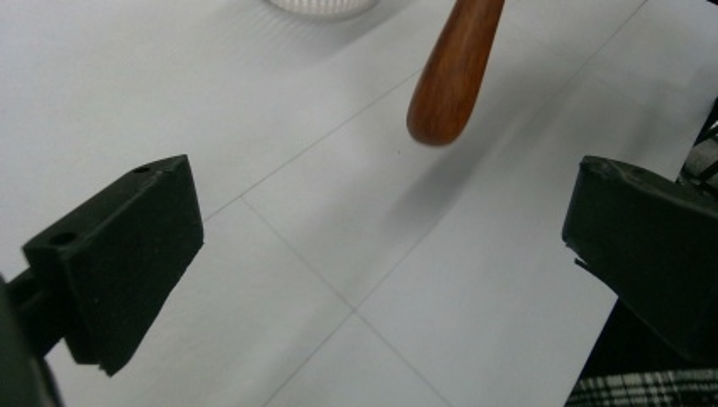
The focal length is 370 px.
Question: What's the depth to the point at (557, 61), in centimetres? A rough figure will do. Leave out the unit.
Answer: 33

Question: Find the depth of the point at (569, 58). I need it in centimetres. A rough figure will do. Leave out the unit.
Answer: 34

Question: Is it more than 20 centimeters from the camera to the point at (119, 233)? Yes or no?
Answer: No.

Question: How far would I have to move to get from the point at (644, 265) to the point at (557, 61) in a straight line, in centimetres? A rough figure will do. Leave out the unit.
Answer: 32

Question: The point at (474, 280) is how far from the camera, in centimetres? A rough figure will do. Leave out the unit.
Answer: 21

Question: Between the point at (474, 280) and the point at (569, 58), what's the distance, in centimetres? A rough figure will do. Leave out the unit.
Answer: 25

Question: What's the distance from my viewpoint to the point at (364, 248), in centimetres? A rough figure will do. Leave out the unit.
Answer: 21

